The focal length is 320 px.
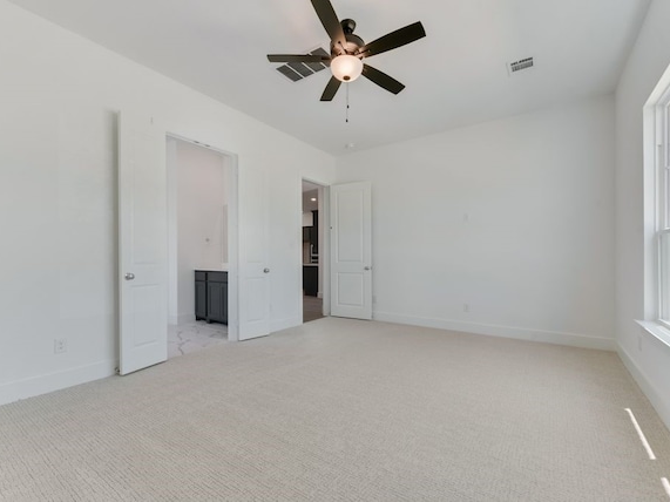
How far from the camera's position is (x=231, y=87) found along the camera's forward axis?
367 centimetres

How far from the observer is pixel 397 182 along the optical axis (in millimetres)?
5399

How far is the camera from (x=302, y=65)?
10.2ft

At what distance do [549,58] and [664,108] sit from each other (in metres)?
1.06

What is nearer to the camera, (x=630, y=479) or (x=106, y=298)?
(x=630, y=479)

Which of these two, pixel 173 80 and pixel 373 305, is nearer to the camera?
pixel 173 80

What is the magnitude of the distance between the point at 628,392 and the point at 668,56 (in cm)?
250

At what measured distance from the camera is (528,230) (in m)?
4.23

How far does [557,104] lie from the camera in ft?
13.1

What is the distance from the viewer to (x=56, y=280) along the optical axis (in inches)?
108

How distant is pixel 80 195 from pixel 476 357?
167 inches

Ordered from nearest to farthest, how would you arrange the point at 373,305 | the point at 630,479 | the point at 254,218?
the point at 630,479, the point at 254,218, the point at 373,305

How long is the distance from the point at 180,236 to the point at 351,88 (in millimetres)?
3859

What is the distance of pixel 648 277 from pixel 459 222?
2430 millimetres

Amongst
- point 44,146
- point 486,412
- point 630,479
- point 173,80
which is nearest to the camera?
point 630,479

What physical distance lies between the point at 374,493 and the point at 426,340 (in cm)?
290

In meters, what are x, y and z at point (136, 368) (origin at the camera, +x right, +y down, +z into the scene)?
(-1.91, 1.14, 3.13)

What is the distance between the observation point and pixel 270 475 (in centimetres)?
163

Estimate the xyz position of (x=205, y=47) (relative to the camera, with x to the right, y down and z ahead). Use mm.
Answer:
(-1183, -1876, 2962)

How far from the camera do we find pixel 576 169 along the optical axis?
3905 mm

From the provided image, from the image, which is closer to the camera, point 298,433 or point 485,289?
point 298,433

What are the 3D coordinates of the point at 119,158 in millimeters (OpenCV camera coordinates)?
(-2023, -867, 3041)

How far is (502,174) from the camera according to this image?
442cm
